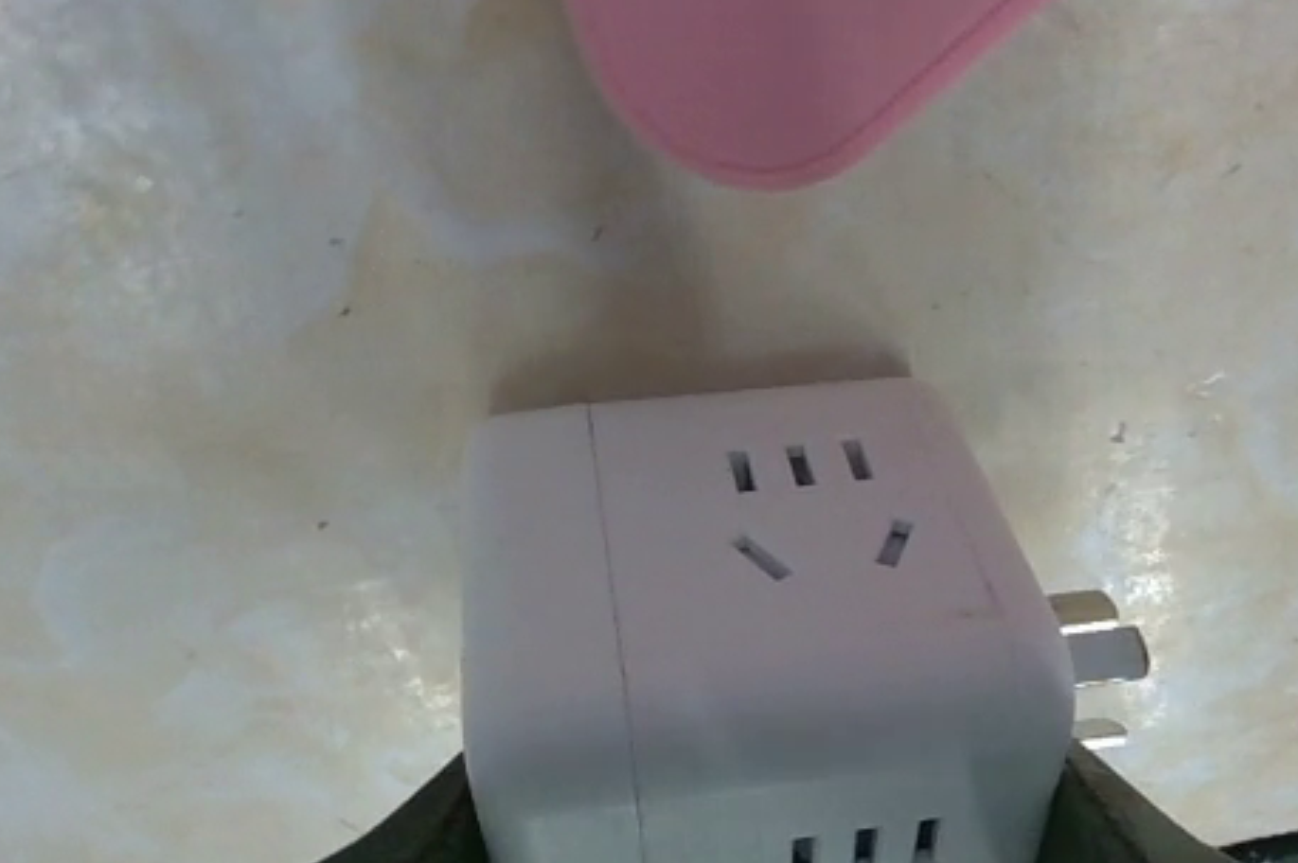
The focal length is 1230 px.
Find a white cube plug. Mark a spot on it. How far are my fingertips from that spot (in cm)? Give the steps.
Where the fingertips would meet: at (781, 765), depth ≈ 14.9 cm
White cube plug: at (751, 677), depth ≈ 11.4 cm
Forward = object depth − fingertip depth = 11.4 − 14.9 = -3.5 cm
Right of the fingertips ≈ -0.3 cm
Down from the fingertips ≈ -1.3 cm
Distance = √(forward² + right² + down²) = √((-3.5)² + (-0.3)² + (-1.3)²) = 3.7 cm
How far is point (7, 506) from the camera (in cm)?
14.7
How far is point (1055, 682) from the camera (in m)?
0.117
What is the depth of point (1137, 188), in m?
0.141
